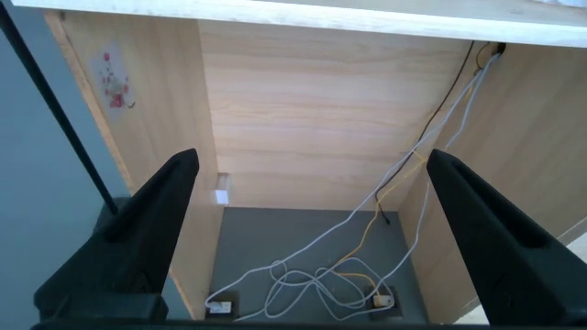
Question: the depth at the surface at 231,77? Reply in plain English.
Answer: Looking through the camera, the surface at 231,77 is about 81 cm away.

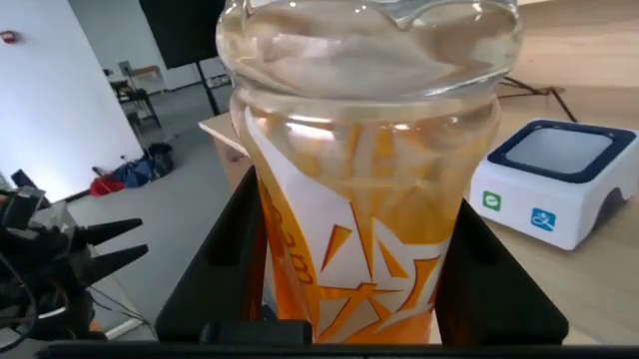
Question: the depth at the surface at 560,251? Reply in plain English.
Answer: Looking through the camera, the surface at 560,251 is about 27 cm away.

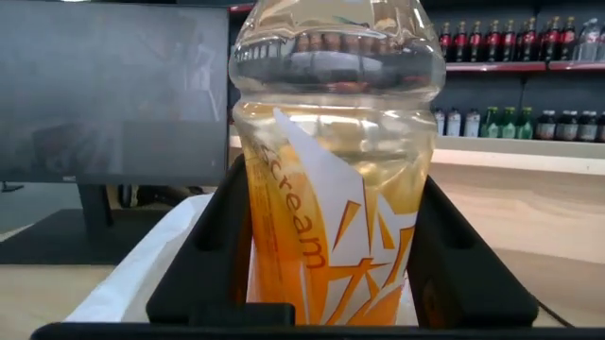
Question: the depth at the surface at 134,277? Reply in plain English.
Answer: Looking through the camera, the surface at 134,277 is about 20 cm away.

